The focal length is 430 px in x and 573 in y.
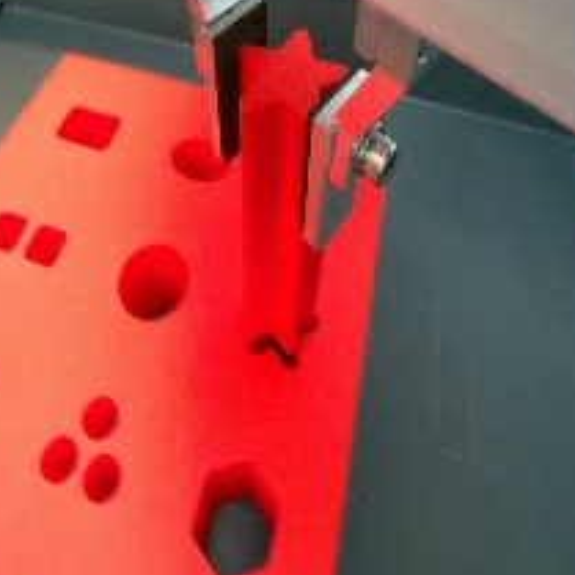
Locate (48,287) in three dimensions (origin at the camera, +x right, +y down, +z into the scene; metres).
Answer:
(-0.121, 0.000, 0.207)

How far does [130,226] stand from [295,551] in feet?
0.481

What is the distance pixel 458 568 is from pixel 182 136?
0.761ft

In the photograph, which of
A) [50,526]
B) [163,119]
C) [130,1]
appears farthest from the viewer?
[130,1]

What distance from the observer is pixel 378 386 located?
25.7cm

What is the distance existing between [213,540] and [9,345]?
12.0 cm

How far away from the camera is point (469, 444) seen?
0.247m

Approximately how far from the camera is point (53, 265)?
0.698 feet

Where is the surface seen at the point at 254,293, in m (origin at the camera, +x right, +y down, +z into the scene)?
(-0.013, 0.002, 0.170)

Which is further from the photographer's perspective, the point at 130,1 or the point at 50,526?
the point at 130,1

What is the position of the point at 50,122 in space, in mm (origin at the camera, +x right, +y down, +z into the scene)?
(-149, -78, 256)

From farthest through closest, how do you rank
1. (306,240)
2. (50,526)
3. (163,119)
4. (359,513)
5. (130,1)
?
(130,1) > (163,119) > (359,513) > (50,526) > (306,240)

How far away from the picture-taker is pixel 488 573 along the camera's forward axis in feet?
0.724

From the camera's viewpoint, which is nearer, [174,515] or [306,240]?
[306,240]

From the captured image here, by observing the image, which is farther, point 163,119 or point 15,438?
point 163,119

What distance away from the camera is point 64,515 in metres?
0.166

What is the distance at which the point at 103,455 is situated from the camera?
0.582 feet

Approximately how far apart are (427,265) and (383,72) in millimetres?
210

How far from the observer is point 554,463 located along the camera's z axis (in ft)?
0.812

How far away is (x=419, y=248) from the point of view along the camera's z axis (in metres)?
0.302

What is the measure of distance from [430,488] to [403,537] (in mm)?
26

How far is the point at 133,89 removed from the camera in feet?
0.900

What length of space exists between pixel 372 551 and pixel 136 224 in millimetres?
176
